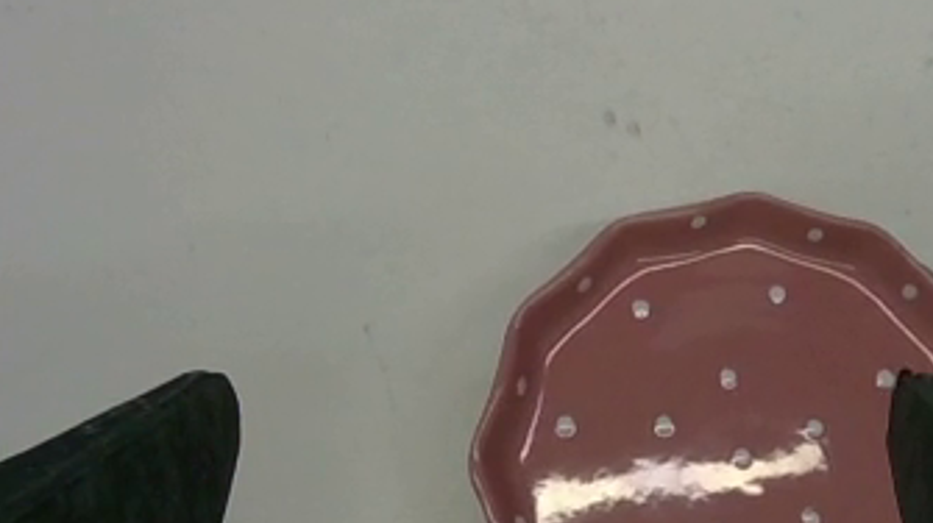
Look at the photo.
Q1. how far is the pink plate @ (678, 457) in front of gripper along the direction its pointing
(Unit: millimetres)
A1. 106 mm

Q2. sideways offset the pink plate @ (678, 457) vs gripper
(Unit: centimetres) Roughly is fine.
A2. 3 cm to the right

